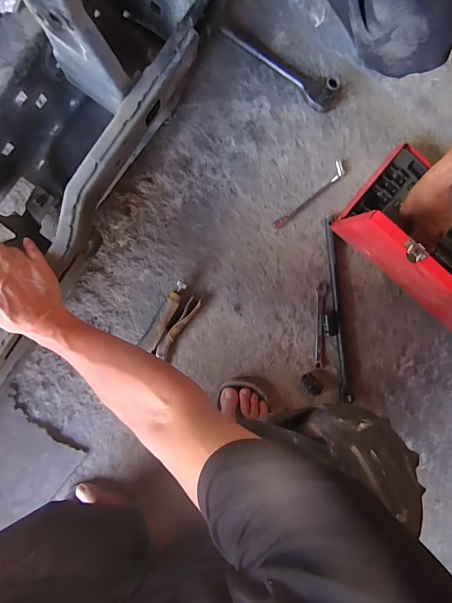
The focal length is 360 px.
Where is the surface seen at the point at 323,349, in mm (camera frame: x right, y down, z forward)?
(184, 91, 674)

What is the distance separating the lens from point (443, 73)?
626 mm

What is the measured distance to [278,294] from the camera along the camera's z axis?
2.175 ft

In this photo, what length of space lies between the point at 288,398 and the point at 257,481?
426 millimetres

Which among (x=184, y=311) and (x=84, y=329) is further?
(x=184, y=311)

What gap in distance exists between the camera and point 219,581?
26.2 cm

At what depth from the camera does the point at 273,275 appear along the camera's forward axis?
661 mm

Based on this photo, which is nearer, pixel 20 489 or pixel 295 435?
pixel 295 435

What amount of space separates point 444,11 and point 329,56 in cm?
31.3

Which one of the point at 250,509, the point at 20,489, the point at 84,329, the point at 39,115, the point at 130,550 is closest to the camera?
the point at 250,509

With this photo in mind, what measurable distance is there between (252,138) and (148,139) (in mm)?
184

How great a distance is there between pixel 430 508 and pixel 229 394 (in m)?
0.484

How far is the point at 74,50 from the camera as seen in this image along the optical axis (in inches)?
17.24

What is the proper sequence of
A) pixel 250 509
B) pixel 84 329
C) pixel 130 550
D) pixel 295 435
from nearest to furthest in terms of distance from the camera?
1. pixel 250 509
2. pixel 295 435
3. pixel 84 329
4. pixel 130 550

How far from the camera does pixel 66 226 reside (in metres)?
0.497

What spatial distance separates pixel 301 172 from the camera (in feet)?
2.155

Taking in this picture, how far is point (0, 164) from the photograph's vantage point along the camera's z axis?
55.7cm

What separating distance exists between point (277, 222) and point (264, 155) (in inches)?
4.88

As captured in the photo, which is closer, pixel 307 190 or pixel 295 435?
pixel 295 435

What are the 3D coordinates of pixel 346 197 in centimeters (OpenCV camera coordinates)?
(22.5, -19.4, 66.6)

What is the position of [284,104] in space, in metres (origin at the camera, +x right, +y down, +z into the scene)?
(0.106, -0.359, 0.650)

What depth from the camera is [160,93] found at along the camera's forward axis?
1.673ft

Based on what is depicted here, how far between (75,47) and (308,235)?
0.452 m
